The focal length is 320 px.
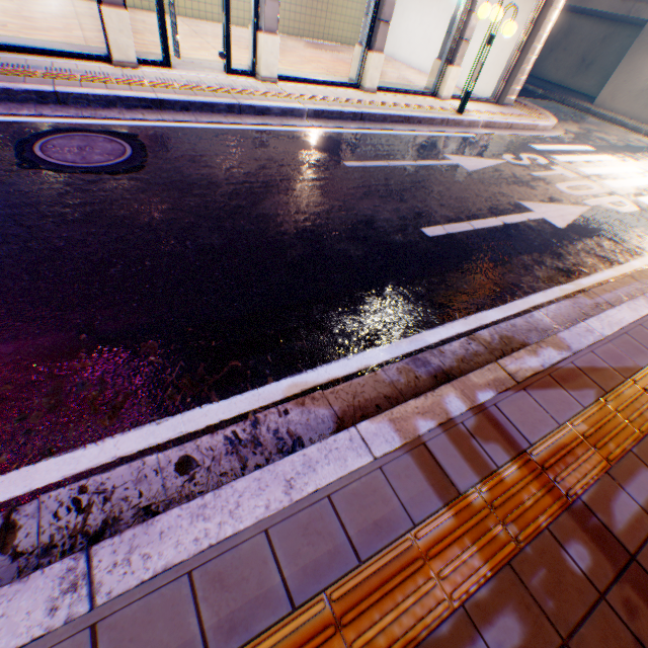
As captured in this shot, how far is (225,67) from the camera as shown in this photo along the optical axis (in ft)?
25.3

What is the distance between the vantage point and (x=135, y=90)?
5.39 metres

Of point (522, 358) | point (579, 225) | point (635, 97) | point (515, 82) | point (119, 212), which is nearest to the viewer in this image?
point (522, 358)

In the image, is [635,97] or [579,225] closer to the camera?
[579,225]

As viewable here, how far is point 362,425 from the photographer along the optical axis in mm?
2000

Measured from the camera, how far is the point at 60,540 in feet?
4.99

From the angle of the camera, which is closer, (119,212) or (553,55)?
(119,212)

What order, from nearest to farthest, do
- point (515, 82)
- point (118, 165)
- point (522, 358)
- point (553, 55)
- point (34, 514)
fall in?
point (34, 514) < point (522, 358) < point (118, 165) < point (515, 82) < point (553, 55)

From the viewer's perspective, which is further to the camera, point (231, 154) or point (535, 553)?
point (231, 154)

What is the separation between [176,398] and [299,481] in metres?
0.99

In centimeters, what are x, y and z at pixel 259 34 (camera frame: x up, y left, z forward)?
(614, 137, 688)

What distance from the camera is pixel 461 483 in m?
1.87

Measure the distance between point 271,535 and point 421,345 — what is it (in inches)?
75.5

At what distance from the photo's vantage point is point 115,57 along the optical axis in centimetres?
597

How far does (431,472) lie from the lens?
188 cm

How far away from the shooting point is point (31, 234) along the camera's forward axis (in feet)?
9.55

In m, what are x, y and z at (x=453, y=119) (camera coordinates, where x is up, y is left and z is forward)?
(5.37, -3.40, 8.52)

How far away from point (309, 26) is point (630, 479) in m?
17.4

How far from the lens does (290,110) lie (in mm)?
6449

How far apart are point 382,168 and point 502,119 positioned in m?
6.79

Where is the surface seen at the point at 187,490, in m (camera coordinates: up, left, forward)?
(-0.90, 0.74, 1.76)

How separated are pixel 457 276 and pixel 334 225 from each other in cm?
159

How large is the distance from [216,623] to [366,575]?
2.13 feet
